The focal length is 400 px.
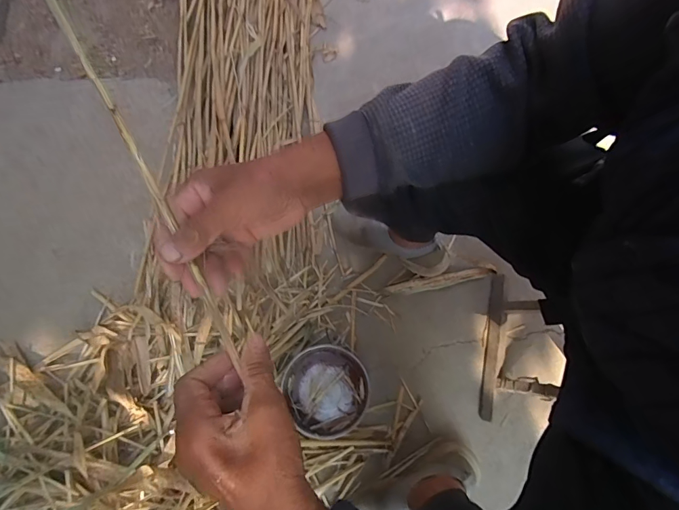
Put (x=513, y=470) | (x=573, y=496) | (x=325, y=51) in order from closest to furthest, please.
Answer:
(x=573, y=496), (x=513, y=470), (x=325, y=51)

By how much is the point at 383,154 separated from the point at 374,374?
1.907ft

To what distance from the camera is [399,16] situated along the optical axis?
3.765 ft

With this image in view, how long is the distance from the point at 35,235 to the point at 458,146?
914 mm

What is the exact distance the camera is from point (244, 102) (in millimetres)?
882

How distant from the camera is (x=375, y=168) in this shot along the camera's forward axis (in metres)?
0.335

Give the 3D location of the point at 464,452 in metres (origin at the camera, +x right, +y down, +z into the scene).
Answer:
(0.219, 0.345, 0.692)

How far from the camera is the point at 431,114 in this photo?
326 millimetres

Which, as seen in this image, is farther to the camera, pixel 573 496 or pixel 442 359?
pixel 442 359

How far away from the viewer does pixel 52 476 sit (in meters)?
0.641

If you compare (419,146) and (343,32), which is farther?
(343,32)

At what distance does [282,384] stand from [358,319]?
20.6 centimetres

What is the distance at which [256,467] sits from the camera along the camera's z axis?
0.249 metres

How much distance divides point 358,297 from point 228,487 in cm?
61.5

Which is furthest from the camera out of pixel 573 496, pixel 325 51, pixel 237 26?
pixel 325 51

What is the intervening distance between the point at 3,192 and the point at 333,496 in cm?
93.8

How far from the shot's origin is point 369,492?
70.0cm

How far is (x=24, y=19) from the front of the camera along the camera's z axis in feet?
3.610

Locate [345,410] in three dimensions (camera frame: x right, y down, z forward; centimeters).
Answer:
(1.1, 29.6, 75.2)

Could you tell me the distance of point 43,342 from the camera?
787 millimetres

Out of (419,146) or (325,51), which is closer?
(419,146)

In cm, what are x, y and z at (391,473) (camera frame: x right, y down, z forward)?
(9.6, 40.7, 73.5)

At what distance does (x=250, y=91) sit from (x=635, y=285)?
86.2 cm
